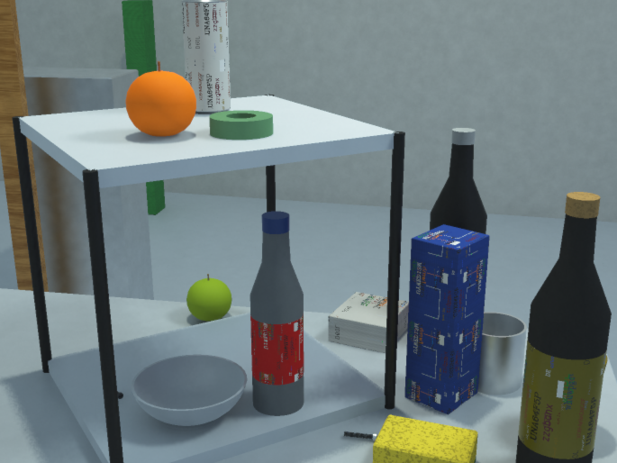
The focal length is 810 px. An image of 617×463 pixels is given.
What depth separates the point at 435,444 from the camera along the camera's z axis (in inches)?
32.81

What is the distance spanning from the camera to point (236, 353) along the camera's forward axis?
1.072 m

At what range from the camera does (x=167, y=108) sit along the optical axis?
2.670ft

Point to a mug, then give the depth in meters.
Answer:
(502,353), 0.983 meters

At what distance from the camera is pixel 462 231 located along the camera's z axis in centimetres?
95.0

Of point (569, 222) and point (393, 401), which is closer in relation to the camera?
point (569, 222)

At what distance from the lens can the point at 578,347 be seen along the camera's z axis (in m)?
0.763

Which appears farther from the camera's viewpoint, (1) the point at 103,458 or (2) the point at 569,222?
(1) the point at 103,458

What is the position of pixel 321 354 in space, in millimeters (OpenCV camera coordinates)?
(17, 163, 1069)

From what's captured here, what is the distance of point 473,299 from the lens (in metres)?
0.942

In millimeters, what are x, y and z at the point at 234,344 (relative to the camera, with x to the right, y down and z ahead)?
(-100, 153, 1098)

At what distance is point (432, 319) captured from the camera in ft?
3.075

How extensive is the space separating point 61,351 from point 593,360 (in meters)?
0.704

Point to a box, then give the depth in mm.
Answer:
(365, 322), 1112 mm

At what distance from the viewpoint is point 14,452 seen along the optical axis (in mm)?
885

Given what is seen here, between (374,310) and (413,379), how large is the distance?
0.187 meters

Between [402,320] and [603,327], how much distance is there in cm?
41.8

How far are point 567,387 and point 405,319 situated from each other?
16.05 inches
